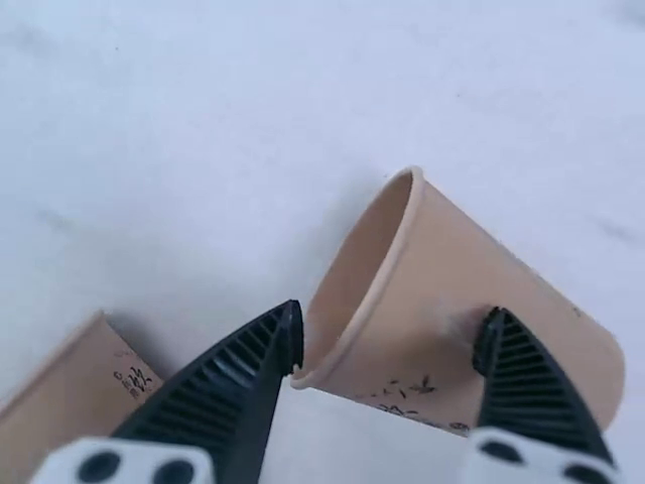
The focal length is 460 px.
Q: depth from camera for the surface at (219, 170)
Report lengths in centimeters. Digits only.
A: 20.9
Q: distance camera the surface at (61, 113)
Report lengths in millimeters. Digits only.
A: 211
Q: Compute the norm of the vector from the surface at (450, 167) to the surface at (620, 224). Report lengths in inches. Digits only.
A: 2.9
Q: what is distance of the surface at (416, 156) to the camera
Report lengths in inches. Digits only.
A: 7.6
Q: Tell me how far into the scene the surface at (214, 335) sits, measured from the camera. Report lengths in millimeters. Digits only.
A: 244
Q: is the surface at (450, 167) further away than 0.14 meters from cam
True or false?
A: true
